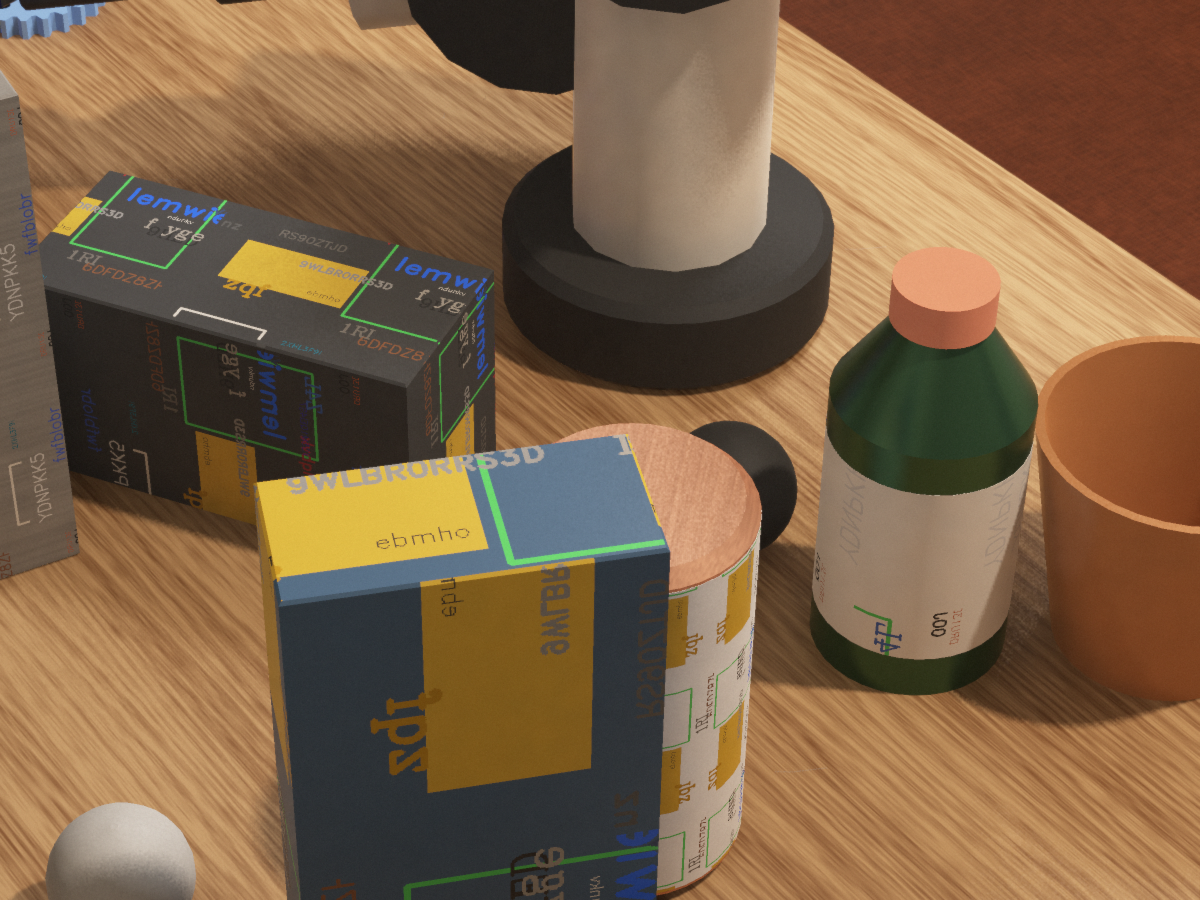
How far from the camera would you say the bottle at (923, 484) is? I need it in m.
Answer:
0.814 meters
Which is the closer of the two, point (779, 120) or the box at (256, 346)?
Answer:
The box at (256, 346)
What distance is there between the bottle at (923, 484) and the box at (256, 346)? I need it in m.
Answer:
0.206 meters
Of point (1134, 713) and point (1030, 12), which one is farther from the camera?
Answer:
Point (1030, 12)
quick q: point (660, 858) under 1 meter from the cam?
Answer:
Yes
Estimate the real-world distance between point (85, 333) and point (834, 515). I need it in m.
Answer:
0.239 meters
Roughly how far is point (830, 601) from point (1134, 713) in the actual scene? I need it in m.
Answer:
0.096 meters
